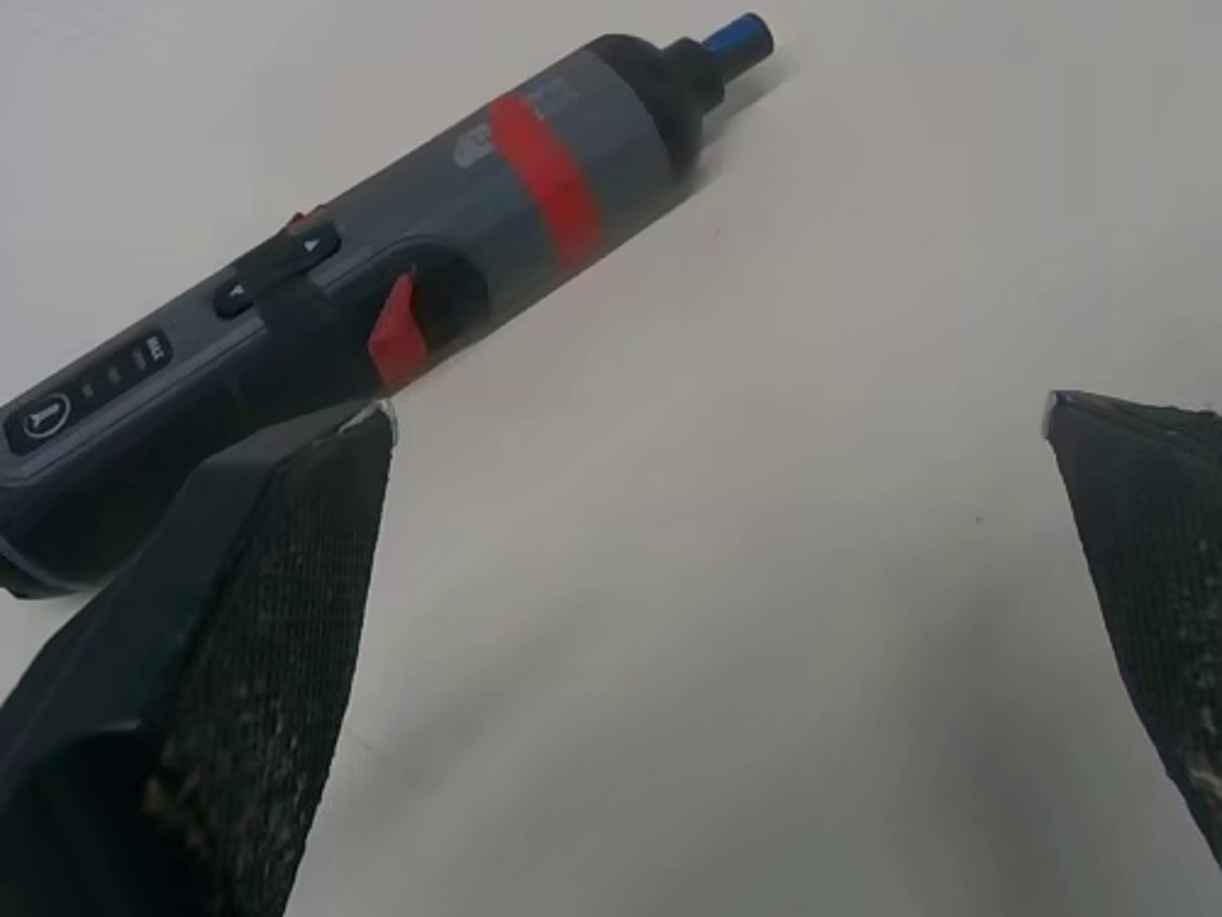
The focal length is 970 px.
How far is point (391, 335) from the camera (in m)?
0.169
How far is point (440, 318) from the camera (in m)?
0.174
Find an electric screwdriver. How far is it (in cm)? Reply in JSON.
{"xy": [462, 232], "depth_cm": 16.8}
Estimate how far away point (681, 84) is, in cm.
18.3
